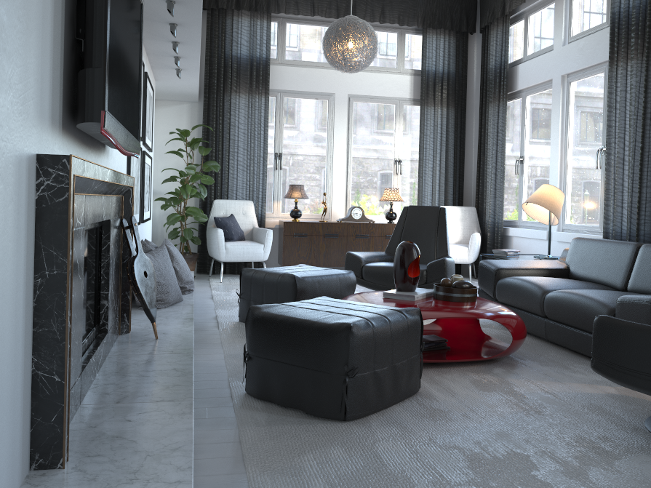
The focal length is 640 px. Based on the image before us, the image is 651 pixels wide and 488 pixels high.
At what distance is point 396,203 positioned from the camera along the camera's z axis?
24.9 ft

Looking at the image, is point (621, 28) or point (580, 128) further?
point (580, 128)

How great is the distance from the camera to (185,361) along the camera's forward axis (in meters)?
2.68

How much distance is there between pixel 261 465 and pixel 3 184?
1.18m

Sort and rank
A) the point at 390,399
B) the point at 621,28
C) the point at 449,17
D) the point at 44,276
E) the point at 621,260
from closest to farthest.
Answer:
the point at 44,276, the point at 390,399, the point at 621,260, the point at 621,28, the point at 449,17

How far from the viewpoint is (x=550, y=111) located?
20.5ft

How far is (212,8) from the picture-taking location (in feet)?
22.8

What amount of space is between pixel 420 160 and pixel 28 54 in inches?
248

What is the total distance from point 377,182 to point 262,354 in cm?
512

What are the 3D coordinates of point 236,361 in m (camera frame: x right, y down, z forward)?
(-0.45, 0.59, 3.32)

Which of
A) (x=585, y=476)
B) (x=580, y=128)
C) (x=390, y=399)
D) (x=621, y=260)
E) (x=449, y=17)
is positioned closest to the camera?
(x=585, y=476)

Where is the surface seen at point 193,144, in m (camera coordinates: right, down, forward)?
(-1.33, -1.00, 6.47)

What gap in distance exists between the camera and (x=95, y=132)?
83.2 inches

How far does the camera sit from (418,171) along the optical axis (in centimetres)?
749

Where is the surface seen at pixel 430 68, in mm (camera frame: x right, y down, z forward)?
(1225, -2057, 7416)

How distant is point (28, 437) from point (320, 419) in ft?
3.75

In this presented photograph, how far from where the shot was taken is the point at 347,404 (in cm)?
242

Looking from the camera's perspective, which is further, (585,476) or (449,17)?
(449,17)

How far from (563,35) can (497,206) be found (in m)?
1.92

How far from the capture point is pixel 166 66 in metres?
5.19

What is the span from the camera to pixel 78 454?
5.59 ft

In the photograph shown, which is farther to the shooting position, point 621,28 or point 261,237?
point 261,237

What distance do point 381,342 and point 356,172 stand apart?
5109 mm
